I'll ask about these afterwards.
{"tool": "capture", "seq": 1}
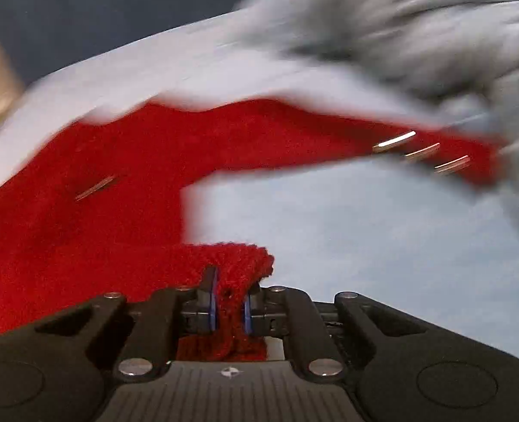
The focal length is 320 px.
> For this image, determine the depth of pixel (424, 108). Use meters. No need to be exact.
0.41
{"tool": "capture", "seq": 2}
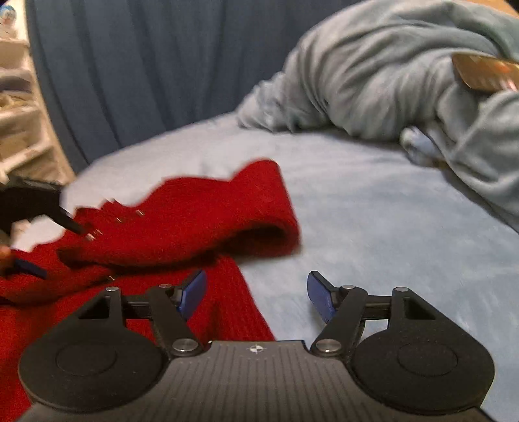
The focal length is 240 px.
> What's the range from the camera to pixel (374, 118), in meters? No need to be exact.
0.39
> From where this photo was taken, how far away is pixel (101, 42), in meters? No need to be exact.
0.77
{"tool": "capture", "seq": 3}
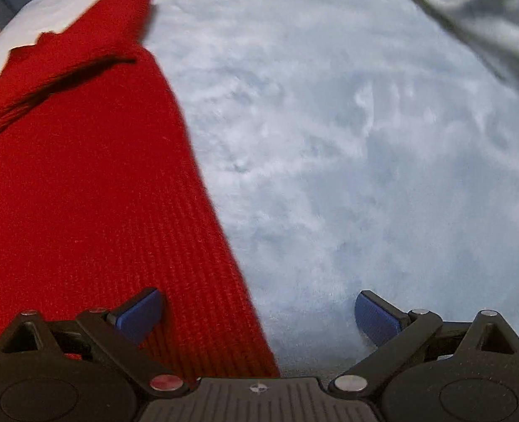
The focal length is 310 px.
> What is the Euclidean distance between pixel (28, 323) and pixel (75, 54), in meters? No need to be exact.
0.35
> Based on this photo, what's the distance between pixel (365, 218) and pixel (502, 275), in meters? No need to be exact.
0.09
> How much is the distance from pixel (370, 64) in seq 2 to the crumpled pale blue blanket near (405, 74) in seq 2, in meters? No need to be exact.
0.08
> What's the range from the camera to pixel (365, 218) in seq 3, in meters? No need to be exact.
0.17
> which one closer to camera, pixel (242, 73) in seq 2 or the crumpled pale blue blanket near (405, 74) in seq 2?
crumpled pale blue blanket near (405, 74) in seq 2
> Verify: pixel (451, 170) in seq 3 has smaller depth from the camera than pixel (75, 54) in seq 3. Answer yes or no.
yes
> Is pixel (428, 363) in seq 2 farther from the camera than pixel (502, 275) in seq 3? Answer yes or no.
no
